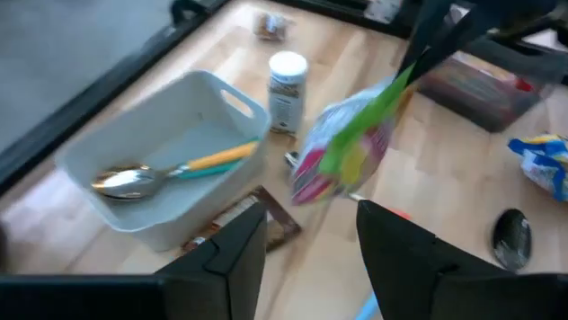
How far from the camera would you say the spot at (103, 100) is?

Approximately 43.5 centimeters.

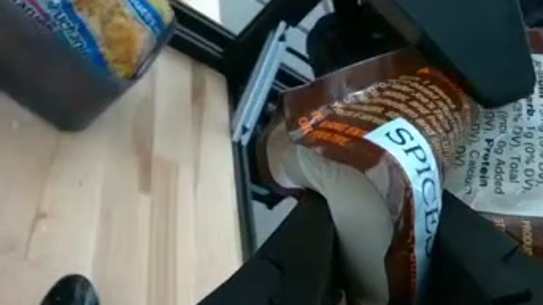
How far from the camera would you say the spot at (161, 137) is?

Approximately 51.5 centimeters.

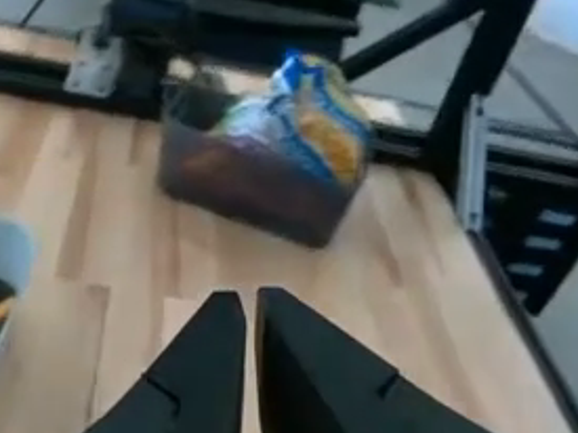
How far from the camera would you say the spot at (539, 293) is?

Approximately 97.5 centimeters.

